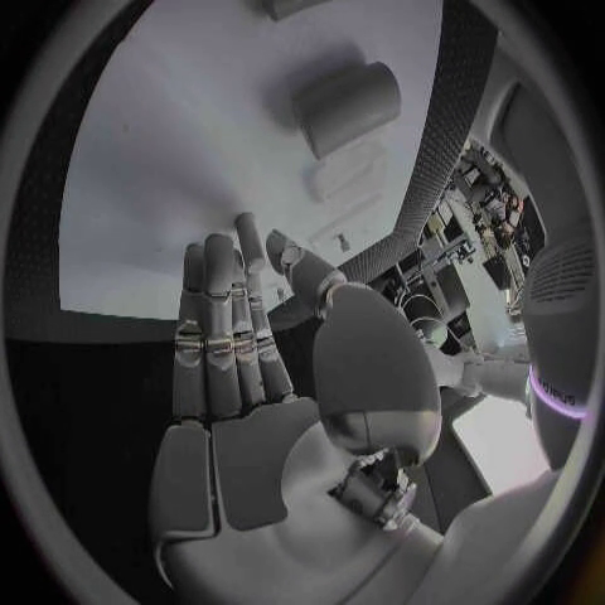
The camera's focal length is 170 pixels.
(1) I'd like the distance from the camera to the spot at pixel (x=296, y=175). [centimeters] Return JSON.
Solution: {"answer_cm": 12.5}
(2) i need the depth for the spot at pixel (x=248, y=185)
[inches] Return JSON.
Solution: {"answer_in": 4.5}
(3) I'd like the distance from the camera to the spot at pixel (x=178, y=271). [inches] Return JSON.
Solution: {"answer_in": 5.9}
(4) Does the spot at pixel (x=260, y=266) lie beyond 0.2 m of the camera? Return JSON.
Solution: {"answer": false}
